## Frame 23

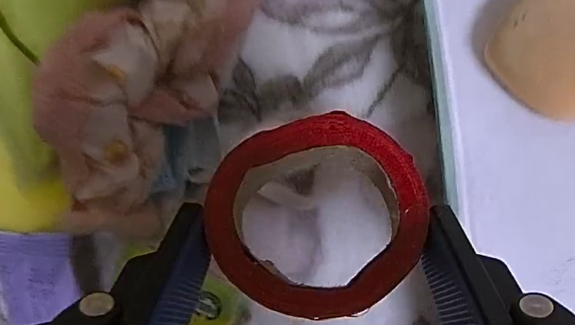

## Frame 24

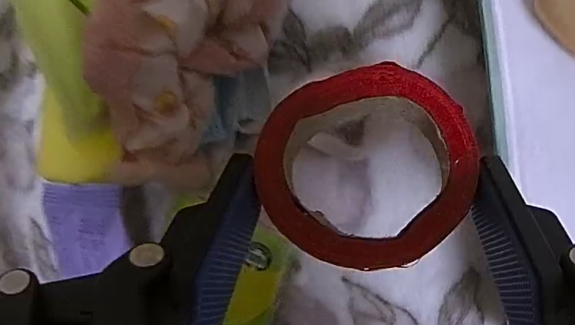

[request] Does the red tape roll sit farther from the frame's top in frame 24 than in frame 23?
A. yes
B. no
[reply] B.
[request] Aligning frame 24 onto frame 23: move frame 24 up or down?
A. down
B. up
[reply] A.
